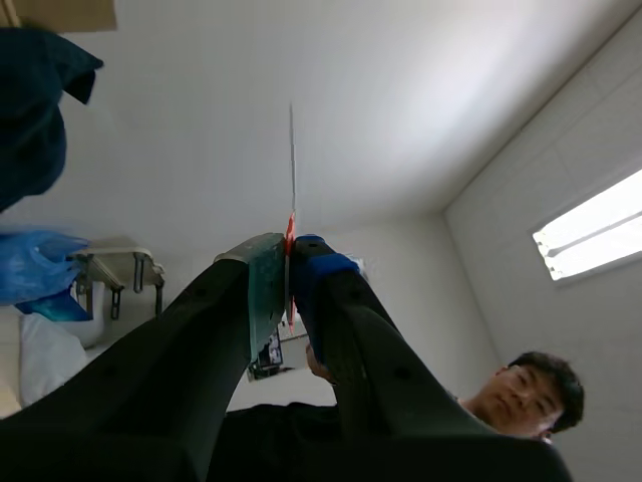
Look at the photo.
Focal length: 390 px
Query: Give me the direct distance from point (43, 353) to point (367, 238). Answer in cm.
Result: My estimate is 188.8 centimetres.
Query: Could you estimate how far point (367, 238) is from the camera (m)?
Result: That's 2.695 metres.
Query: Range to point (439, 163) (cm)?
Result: Roughly 205.9 centimetres from the viewpoint.
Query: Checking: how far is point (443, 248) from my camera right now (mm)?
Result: It's about 2726 millimetres away.
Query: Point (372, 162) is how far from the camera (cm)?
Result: 189.4 centimetres, roughly.
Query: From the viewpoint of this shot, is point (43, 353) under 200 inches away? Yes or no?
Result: yes
